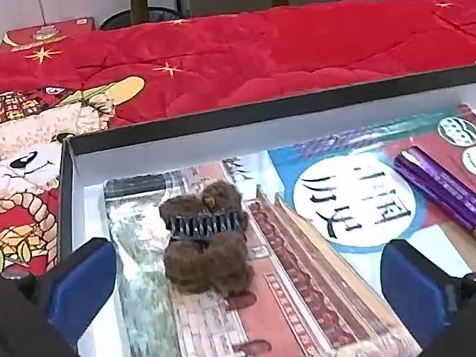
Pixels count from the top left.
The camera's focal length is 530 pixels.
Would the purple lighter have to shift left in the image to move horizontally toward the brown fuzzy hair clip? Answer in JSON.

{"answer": "yes"}

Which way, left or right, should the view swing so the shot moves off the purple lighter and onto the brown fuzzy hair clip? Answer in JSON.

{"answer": "left"}

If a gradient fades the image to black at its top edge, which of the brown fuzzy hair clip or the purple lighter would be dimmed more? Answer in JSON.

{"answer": "the purple lighter"}

